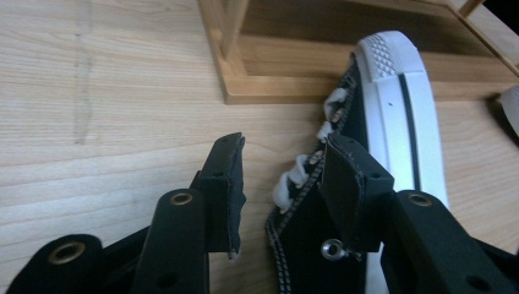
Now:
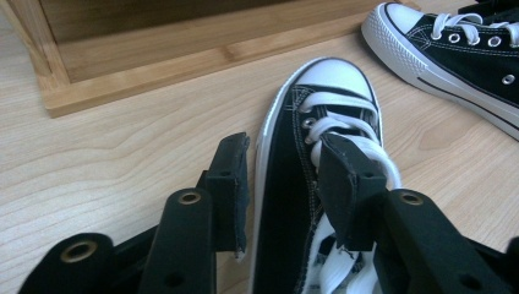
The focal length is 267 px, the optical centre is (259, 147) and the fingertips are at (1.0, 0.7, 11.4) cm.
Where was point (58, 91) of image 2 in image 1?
[237, 79]
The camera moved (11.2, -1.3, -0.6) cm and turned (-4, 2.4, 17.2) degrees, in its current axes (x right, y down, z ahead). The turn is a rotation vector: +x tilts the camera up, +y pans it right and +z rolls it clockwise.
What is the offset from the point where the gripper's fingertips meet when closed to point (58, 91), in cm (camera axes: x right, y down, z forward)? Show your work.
In image 1: (237, 79)
Lens distortion: small
Corrected for the turn = (237, 79) rotated by (4, -2.4, -17.2) degrees = (203, 70)
Shift in x = 203 − 58 = 145 px
Pixels from centre = 203 − 259 = -56 px
Depth = (focal length × move right − pixels from centre × move ahead) / shift = (267 × 11.2 − (-56) × (-0.6)) / 145 = (2990.4 − 33.6) / 145 = 2956.8 / 145 = 20.4 cm
Right of the camera ≈ -15.6 cm
Down from the camera ≈ -4.3 cm
Offset = (right, down, depth) − fingertips = (-15.6, -4.3, 20.4) − (1.0, 0.7, 11.4) = (-16.6, -5.0, 9.0) cm
Between the fingers? no
